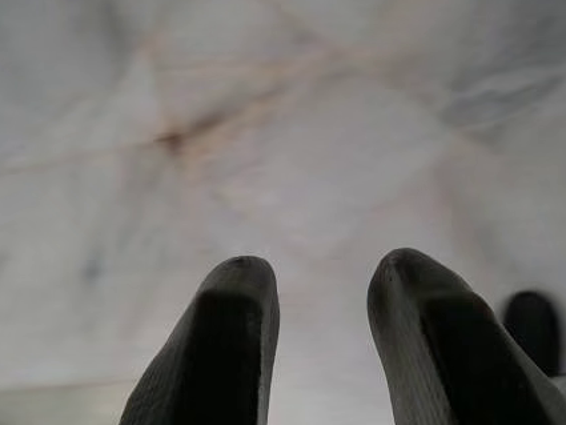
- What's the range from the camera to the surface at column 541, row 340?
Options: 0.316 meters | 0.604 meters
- 0.604 meters
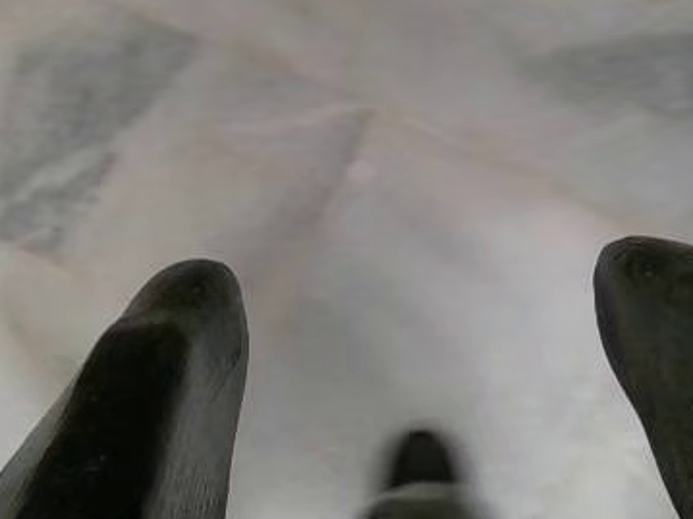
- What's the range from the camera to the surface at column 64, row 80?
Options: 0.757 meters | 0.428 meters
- 0.757 meters
